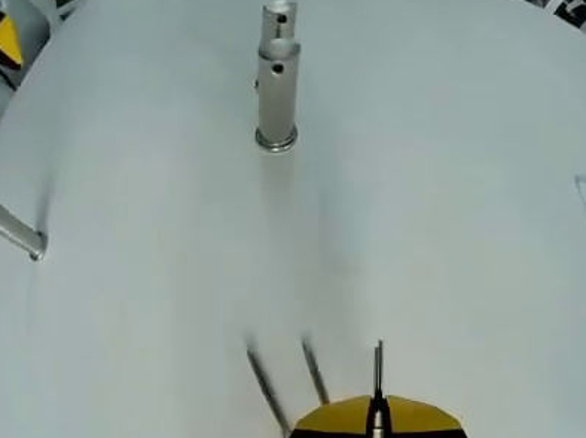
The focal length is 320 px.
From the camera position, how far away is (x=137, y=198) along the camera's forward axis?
6.80 inches

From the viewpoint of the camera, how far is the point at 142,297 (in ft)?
0.488

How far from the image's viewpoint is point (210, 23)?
25.1cm

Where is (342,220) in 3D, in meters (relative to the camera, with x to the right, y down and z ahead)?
(0.027, 0.001, 0.168)

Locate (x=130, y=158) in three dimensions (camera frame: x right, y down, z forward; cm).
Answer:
(-10.8, -4.2, 18.5)

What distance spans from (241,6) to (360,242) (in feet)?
0.877

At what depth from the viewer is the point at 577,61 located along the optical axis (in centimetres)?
31.2

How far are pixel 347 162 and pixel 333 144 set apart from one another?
0.015 metres

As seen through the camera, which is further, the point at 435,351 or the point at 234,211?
the point at 234,211

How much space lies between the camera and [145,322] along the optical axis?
0.470 ft

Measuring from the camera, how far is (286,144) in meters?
0.185

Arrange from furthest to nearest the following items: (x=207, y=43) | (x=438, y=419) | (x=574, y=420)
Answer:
1. (x=207, y=43)
2. (x=574, y=420)
3. (x=438, y=419)

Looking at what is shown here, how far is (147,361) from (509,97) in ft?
1.121

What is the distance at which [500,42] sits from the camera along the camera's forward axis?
0.910 feet

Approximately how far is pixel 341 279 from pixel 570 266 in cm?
17.2

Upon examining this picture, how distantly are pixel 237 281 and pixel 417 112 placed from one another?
16.6cm

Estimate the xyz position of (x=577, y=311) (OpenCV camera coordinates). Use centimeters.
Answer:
(19.5, 5.9, 14.6)

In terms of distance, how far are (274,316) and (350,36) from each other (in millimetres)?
237

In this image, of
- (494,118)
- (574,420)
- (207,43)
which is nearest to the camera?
(574,420)

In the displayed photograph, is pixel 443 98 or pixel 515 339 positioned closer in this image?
pixel 515 339

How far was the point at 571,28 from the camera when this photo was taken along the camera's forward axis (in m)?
0.393

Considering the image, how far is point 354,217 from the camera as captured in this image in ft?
0.556

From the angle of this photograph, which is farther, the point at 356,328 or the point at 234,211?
the point at 234,211
